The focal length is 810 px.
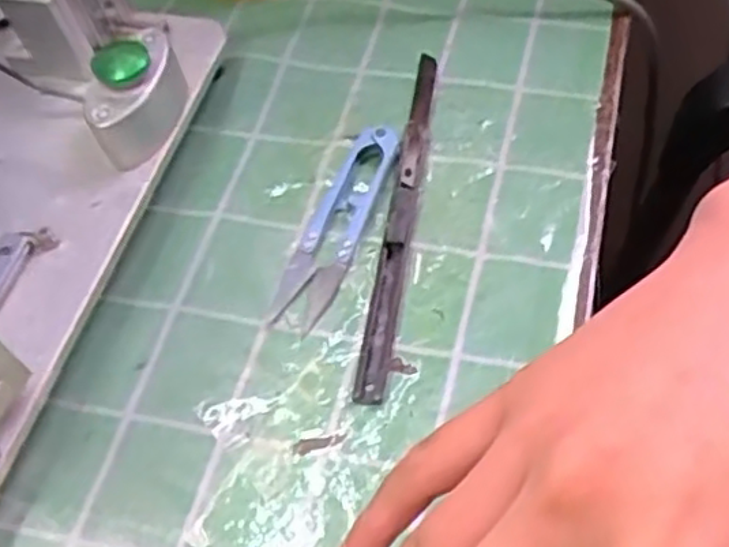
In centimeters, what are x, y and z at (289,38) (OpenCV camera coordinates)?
(-3.6, -11.5, 41.5)

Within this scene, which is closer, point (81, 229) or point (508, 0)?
point (81, 229)

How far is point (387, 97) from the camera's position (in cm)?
38.7

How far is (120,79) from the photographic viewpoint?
338mm

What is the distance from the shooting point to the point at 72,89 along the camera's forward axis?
1.227ft

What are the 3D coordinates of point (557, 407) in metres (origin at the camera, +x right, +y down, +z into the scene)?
(0.048, 0.033, 0.197)

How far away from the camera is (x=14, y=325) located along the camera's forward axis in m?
0.32

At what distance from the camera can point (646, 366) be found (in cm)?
18.9

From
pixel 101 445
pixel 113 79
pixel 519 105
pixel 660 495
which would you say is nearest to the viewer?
pixel 660 495

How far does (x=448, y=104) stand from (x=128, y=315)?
0.17 metres

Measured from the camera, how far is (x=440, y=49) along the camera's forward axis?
0.40 meters

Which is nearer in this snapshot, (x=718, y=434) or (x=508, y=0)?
(x=718, y=434)

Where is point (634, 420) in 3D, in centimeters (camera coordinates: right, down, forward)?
(6.2, 3.4, 18.1)

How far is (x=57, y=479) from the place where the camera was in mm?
299

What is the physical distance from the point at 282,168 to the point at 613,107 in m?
0.15

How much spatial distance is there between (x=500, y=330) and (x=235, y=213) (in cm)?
12.8

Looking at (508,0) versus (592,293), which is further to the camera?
(508,0)

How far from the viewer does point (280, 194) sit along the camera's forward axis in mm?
365

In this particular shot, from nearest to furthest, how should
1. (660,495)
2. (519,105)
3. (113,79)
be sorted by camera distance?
(660,495) < (113,79) < (519,105)

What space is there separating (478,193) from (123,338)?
157mm

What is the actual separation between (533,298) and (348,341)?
0.245 feet

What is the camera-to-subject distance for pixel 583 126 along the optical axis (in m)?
0.36

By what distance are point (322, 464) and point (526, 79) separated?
20.4cm
